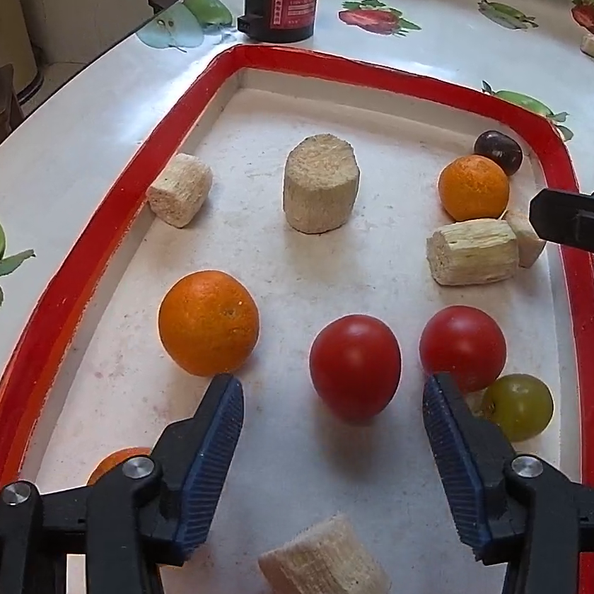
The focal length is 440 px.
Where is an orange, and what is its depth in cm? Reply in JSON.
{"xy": [206, 318], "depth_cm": 13.2}
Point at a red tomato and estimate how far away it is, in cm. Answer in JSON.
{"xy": [355, 353], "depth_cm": 13.4}
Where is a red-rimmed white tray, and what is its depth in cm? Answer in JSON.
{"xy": [41, 433], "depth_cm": 12.3}
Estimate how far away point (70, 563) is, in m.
0.103
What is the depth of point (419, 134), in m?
0.249
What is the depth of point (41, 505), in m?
0.064
